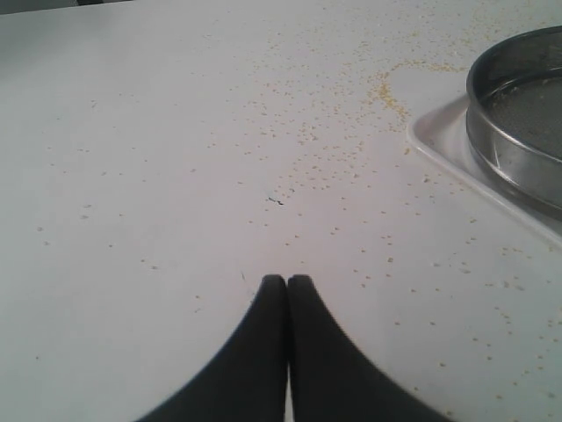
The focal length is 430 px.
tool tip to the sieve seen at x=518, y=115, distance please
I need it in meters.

0.311

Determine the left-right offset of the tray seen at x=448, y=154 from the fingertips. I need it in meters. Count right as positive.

0.129

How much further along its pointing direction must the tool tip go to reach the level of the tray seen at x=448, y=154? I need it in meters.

0.226

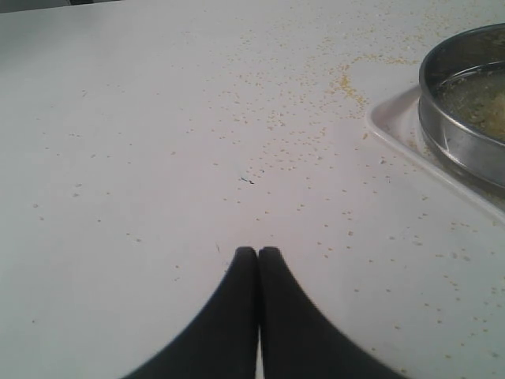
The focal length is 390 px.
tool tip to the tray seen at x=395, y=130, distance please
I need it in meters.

0.268

